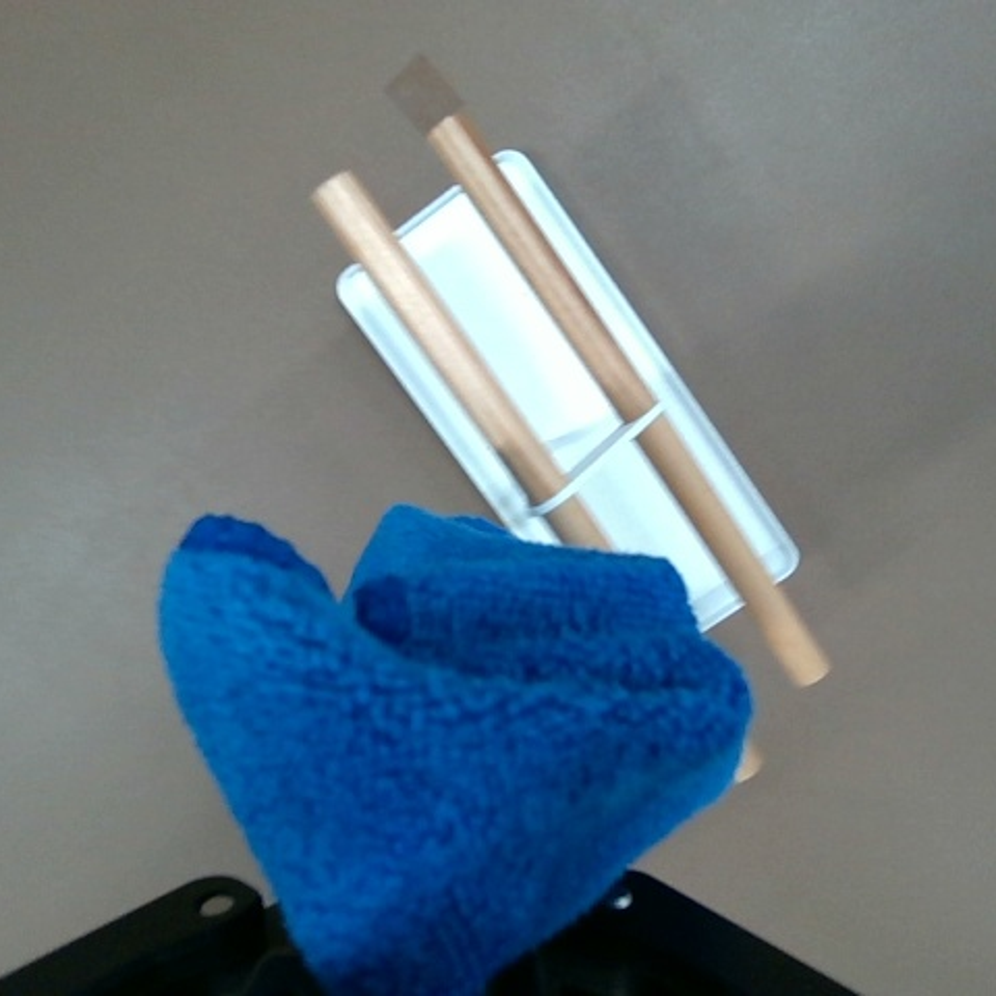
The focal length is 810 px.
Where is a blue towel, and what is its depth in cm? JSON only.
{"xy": [451, 748], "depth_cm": 9.3}
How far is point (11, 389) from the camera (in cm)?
39.5
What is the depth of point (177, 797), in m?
0.432
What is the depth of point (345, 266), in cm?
38.0
